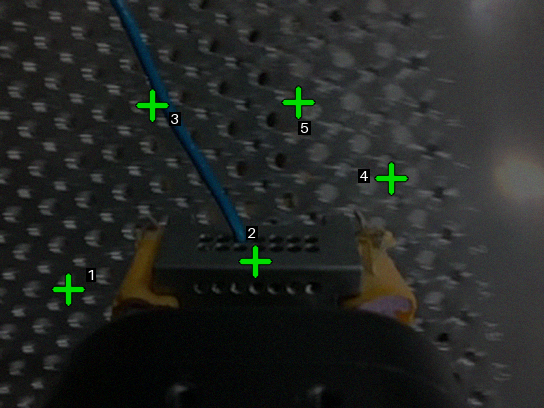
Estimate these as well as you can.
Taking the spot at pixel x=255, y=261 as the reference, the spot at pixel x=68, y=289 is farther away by 183 millimeters.
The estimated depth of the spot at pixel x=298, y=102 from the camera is 281 millimeters.
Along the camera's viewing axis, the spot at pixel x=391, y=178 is 282 millimeters out.
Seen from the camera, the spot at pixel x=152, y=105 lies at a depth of 282 millimeters.
